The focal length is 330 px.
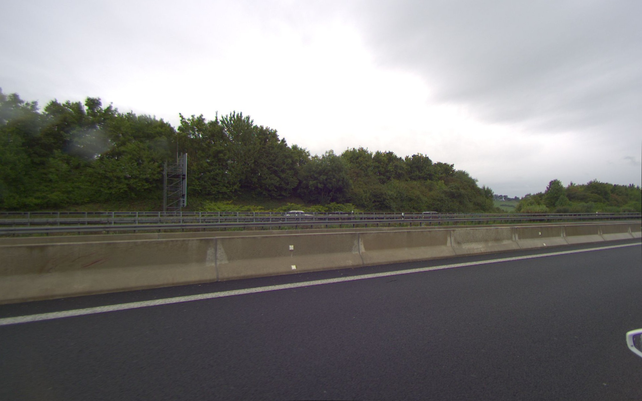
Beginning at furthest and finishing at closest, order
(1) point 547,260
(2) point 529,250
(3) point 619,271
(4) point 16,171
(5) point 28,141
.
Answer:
(5) point 28,141 → (4) point 16,171 → (2) point 529,250 → (1) point 547,260 → (3) point 619,271

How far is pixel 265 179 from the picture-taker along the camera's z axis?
47242mm

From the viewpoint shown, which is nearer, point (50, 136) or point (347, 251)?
point (347, 251)

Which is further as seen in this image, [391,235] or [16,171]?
[16,171]

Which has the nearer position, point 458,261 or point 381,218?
point 458,261

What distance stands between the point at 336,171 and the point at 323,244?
44863 mm

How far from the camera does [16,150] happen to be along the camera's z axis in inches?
1321

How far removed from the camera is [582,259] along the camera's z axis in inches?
375

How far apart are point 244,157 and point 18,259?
133 feet

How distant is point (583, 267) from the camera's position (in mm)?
8078

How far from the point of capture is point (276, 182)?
155 ft

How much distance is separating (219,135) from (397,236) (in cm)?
4213

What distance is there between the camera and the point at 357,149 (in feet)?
213

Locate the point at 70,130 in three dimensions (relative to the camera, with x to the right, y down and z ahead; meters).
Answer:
(-27.94, -7.71, 36.35)

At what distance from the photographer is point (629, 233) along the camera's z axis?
17211 mm

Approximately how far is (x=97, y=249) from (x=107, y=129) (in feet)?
133

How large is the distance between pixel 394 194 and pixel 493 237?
48910 millimetres

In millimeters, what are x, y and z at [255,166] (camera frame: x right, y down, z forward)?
(-9708, -4946, 47146)

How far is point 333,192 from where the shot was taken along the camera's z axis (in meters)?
51.6

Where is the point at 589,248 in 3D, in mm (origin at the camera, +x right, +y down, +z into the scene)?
(9514, 1576, 11781)

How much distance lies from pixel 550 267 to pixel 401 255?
3.57m

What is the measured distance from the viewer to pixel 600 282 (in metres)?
6.53

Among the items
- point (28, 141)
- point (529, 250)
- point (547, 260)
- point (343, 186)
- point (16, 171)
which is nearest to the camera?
point (547, 260)
